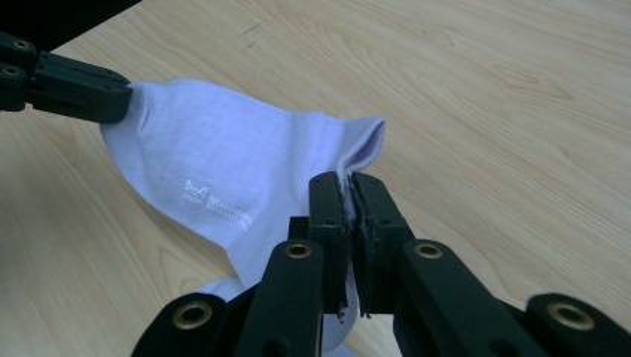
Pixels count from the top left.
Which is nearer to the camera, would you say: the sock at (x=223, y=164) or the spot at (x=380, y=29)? The sock at (x=223, y=164).
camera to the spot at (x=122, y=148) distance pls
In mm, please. 180 mm.
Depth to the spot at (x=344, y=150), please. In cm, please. 12.9 cm.
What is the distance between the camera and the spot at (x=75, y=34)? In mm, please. 369 mm.
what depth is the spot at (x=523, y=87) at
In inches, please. 9.8 in.
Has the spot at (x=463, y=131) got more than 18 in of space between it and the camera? No.
